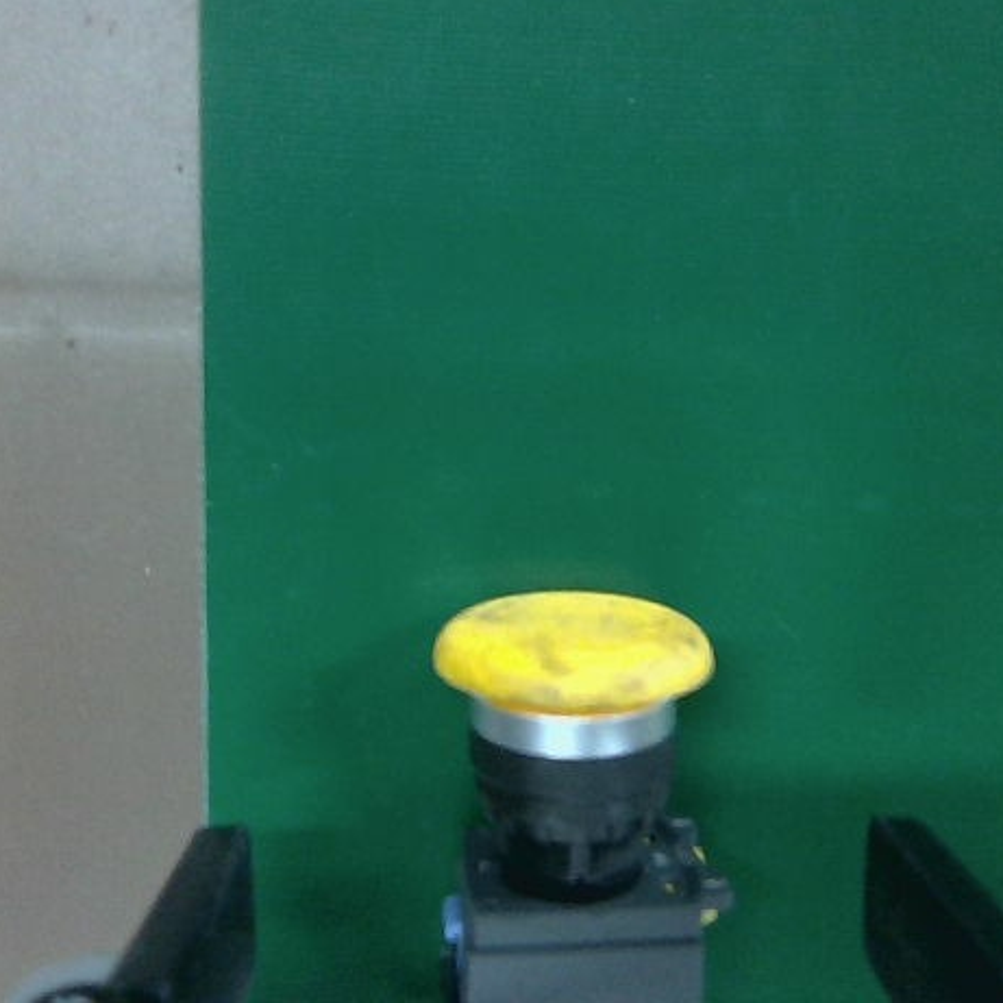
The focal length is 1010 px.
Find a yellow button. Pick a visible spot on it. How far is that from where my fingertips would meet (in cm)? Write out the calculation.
Where the fingertips would meet: pixel (555, 852), depth ≈ 16.0 cm
Yellow button: pixel (564, 653), depth ≈ 14.4 cm
Ahead = object depth - fingertip depth = 14.4 - 16.0 = -1.6 cm
Right of the fingertips ≈ 0.0 cm
Down from the fingertips ≈ -3.4 cm
Distance = √(ahead² + right² + down²) = √((-1.6)² + 0.0² + (-3.4)²) = 3.8 cm
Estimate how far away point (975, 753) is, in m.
0.161
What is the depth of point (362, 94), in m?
0.149
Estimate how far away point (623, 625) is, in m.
0.150
